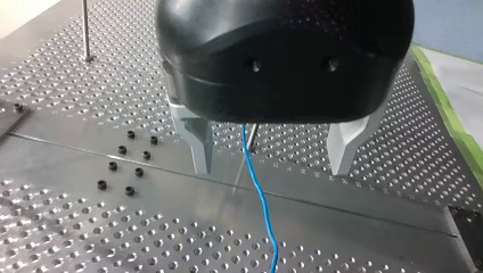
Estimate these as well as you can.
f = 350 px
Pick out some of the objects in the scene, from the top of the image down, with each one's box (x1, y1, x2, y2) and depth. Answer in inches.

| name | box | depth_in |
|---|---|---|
| green tape | [411, 46, 483, 189] | 25.6 |
| blue cable | [242, 124, 278, 273] | 16.5 |
| metal rod | [247, 124, 259, 152] | 19.6 |
| black screw | [97, 180, 107, 190] | 15.2 |
| black screw | [124, 187, 134, 196] | 15.4 |

